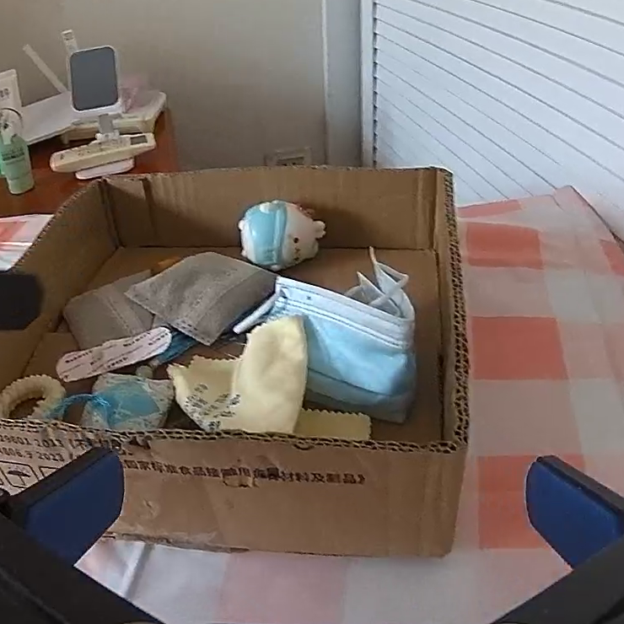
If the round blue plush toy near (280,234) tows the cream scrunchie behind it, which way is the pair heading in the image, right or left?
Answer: right
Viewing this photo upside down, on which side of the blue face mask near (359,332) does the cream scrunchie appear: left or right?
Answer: right
